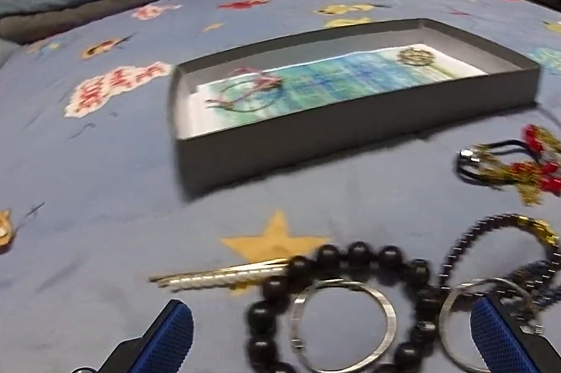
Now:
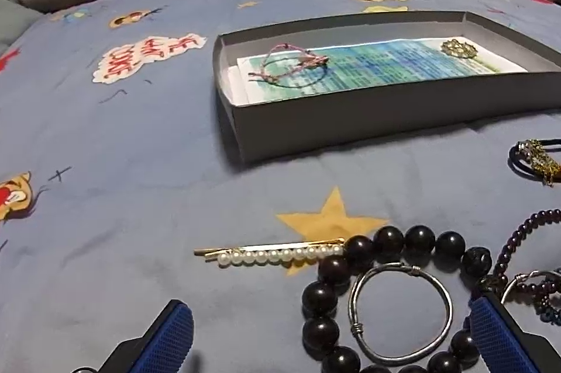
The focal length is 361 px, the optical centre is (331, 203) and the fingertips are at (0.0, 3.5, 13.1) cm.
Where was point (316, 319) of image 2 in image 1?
[257, 337]
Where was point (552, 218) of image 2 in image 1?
[500, 223]
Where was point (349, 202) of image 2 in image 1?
[292, 223]
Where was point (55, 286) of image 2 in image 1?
[30, 314]
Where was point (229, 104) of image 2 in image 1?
[176, 138]
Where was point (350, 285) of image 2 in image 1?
[290, 303]
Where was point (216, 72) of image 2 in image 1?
[173, 103]
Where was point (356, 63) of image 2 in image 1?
[310, 81]
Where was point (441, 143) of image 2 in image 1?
[387, 156]
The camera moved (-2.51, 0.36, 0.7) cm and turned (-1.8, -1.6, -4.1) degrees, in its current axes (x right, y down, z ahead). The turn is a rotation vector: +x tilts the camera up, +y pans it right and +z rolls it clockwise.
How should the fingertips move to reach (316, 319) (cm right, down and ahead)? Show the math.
Same point in image 1: (257, 337)
Lens distortion: too large to triangulate
Depth ≈ 13.5 cm
Right of the camera ≈ -0.6 cm
Down from the camera ≈ 4.5 cm
Offset = (right, down, depth) - fingertips = (-0.6, 4.5, 13.5) - (0.0, 3.5, 13.1) = (-0.6, 1.0, 0.4) cm
Between the fingers? maybe
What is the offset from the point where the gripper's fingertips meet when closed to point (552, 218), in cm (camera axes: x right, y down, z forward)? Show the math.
Same point in image 1: (500, 223)
Lens distortion: too large to triangulate
Depth ≈ 17.2 cm
Right of the camera ≈ 12.2 cm
Down from the camera ≈ 0.8 cm
Offset = (right, down, depth) - fingertips = (12.2, 0.8, 17.2) - (0.0, 3.5, 13.1) = (12.2, -2.7, 4.1) cm
Between the fingers? no
